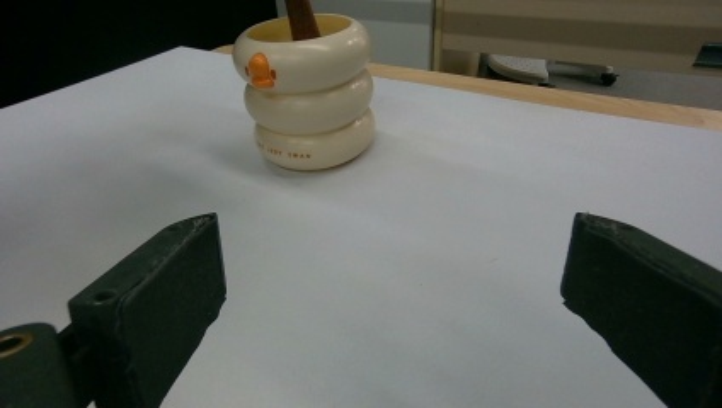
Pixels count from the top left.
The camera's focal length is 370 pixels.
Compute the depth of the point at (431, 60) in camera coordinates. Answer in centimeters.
approx. 147.2 centimeters
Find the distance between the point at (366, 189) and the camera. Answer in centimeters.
approx. 27.5 centimeters
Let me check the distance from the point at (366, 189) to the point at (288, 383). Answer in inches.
approx. 5.8 inches
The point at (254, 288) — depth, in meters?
approx. 0.211 meters
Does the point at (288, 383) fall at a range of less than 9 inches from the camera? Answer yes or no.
yes
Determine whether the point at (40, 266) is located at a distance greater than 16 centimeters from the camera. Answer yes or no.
yes
